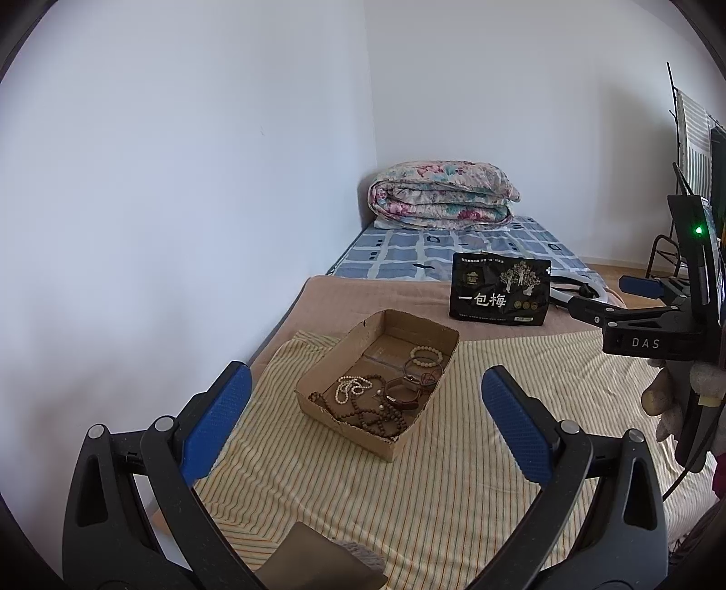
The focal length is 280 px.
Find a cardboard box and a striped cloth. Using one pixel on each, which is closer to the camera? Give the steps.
Cardboard box: at (376, 347), depth: about 52.8 cm
Striped cloth: at (437, 511), depth: about 24.7 cm
Depths: 24.7 < 52.8
Closer: striped cloth
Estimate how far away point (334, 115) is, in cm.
90.6
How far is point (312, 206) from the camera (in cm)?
80.8
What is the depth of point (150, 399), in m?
0.29
